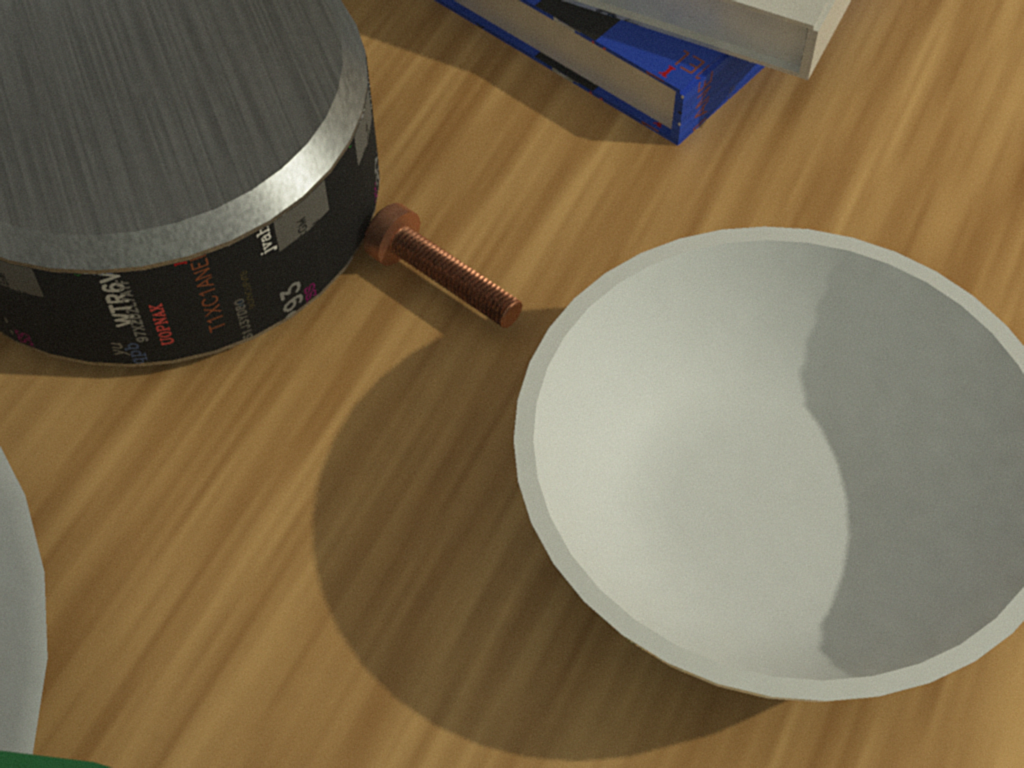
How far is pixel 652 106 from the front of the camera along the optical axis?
0.980ft

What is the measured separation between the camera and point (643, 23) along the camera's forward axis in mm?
296

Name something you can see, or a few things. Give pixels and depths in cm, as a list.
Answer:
- bowl (783, 463): 25.1 cm

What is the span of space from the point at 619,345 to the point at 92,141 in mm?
96

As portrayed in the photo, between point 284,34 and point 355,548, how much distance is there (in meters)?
0.093

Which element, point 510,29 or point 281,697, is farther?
point 510,29

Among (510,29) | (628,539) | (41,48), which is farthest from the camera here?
(510,29)

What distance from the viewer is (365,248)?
276 millimetres

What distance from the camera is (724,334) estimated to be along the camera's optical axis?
0.258m

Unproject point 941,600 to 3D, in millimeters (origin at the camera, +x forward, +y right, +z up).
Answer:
(229, 66, -33)

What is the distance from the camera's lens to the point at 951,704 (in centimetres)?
23.0

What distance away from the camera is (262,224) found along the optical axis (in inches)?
9.69

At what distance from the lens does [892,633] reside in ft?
0.747

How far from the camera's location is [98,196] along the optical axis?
24.4 centimetres

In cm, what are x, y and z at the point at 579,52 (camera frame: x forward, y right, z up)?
(30.3, 1.4, 6.8)

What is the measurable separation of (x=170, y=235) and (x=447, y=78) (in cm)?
8.9

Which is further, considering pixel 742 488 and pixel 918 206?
pixel 918 206

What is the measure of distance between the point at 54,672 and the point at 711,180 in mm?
152
